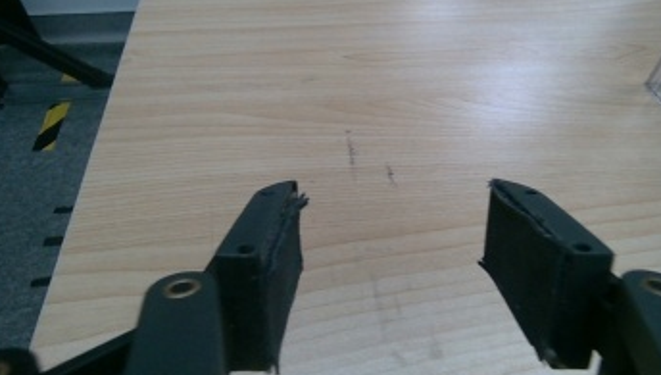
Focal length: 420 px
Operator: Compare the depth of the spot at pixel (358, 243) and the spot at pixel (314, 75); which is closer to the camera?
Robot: spot at pixel (358, 243)
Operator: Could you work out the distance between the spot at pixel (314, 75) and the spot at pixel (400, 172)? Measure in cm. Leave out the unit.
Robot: 10.6
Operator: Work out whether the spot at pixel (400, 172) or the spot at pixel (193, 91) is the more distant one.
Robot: spot at pixel (193, 91)
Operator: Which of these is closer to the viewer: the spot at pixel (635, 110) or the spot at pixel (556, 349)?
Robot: spot at pixel (556, 349)
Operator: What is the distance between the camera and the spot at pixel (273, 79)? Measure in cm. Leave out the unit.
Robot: 29.5
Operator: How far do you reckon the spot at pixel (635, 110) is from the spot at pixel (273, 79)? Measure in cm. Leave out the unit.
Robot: 25.6
